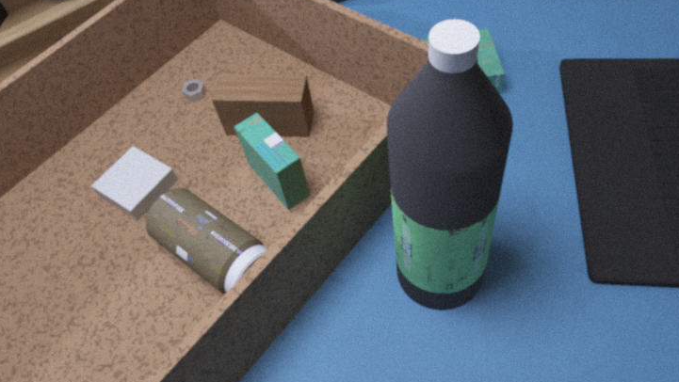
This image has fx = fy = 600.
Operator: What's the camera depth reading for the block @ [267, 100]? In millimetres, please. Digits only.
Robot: 682
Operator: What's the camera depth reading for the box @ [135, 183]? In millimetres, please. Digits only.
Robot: 688
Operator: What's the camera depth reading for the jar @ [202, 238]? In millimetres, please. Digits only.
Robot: 589
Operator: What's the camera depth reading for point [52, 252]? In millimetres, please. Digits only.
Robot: 675
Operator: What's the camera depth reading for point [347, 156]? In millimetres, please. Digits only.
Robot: 705
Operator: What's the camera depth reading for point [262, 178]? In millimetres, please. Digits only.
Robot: 691
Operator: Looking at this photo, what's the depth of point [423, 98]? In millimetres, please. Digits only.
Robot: 385
